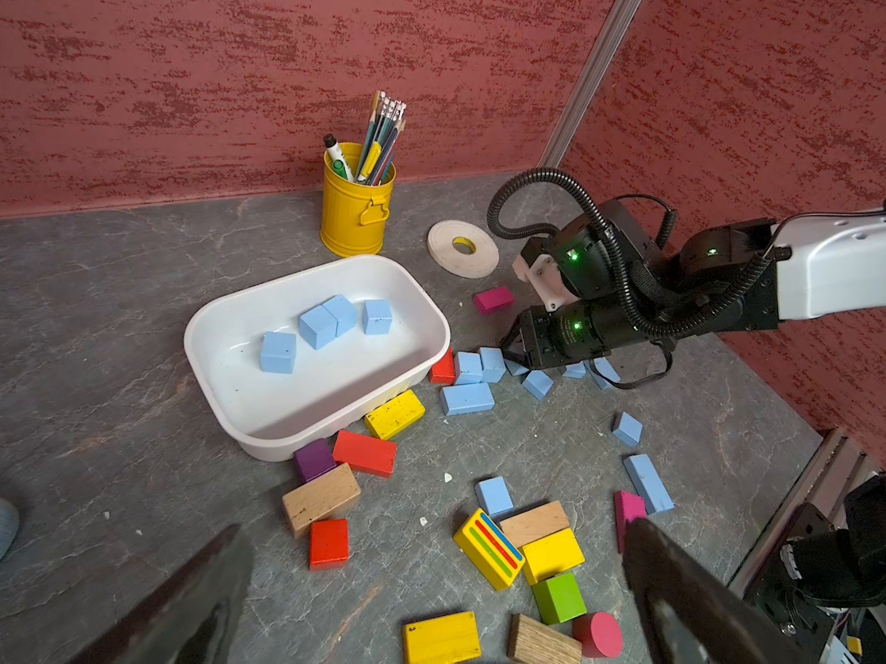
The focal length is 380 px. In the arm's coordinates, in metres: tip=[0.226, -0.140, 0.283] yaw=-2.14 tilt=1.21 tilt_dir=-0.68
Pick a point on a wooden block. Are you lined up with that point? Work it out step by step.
Wooden block: pixel (324, 497)
Where the gripper would land if lowered straight down: (344, 636)
Gap right in the image ≈ -0.033 m
Gap up in the image ≈ 0.086 m
Image right, in the arm's axes = (cos(yaw), sin(yaw)) = (cos(-2.14), sin(-2.14)) = (-0.539, -0.842)
Image up, in the arm's axes = (-sin(yaw), cos(yaw)) = (0.842, -0.539)
Move = gap right × image right + gap up × image up = -0.033 × (-0.539, -0.842) + 0.086 × (0.842, -0.539) = (0.090, -0.019) m
New position = tip + move = (0.226, -0.140) + (0.090, -0.019) = (0.316, -0.159) m
Length of the move = √(0.090² + (-0.019)²) = 0.092 m
Lined up (within 0.02 m)? 0.092 ≥ 0.02, so no
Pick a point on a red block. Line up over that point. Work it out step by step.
Red block: pixel (369, 455)
Where the gripper would land if lowered straight down: (344, 636)
Gap right in the image ≈ 0.002 m
Gap up in the image ≈ 0.131 m
Image right, in the arm's axes = (cos(yaw), sin(yaw)) = (cos(-2.14), sin(-2.14)) = (-0.539, -0.842)
Image up, in the arm's axes = (-sin(yaw), cos(yaw)) = (0.842, -0.539)
Move = gap right × image right + gap up × image up = 0.002 × (-0.539, -0.842) + 0.131 × (0.842, -0.539) = (0.109, -0.072) m
New position = tip + move = (0.226, -0.140) + (0.109, -0.072) = (0.335, -0.212) m
Length of the move = √(0.109² + (-0.072)²) = 0.131 m
Lined up to begin with (within 0.02 m)? 0.131 ≥ 0.02, so no
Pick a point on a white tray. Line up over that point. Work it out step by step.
White tray: pixel (276, 410)
Where the gripper would land if lowered straight down: (344, 636)
Gap right in the image ≈ -0.096 m
Gap up in the image ≈ 0.169 m
Image right, in the arm's axes = (cos(yaw), sin(yaw)) = (cos(-2.14), sin(-2.14)) = (-0.539, -0.842)
Image up, in the arm's axes = (-sin(yaw), cos(yaw)) = (0.842, -0.539)
Move = gap right × image right + gap up × image up = -0.096 × (-0.539, -0.842) + 0.169 × (0.842, -0.539) = (0.194, -0.010) m
New position = tip + move = (0.226, -0.140) + (0.194, -0.010) = (0.420, -0.150) m
Length of the move = √(0.194² + (-0.010)²) = 0.194 m
Lined up to begin with (within 0.02 m)? 0.194 ≥ 0.02, so no
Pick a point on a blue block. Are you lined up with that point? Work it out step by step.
Blue block: pixel (638, 464)
Where the gripper would land if lowered straight down: (344, 636)
Gap right in the image ≈ 0.321 m
Gap up in the image ≈ 0.157 m
Image right, in the arm's axes = (cos(yaw), sin(yaw)) = (cos(-2.14), sin(-2.14)) = (-0.539, -0.842)
Image up, in the arm's axes = (-sin(yaw), cos(yaw)) = (0.842, -0.539)
Move = gap right × image right + gap up × image up = 0.321 × (-0.539, -0.842) + 0.157 × (0.842, -0.539) = (-0.041, -0.355) m
New position = tip + move = (0.226, -0.140) + (-0.041, -0.355) = (0.185, -0.495) m
Length of the move = √((-0.041)² + (-0.355)²) = 0.357 m
Lined up (within 0.02 m)? 0.357 ≥ 0.02, so no
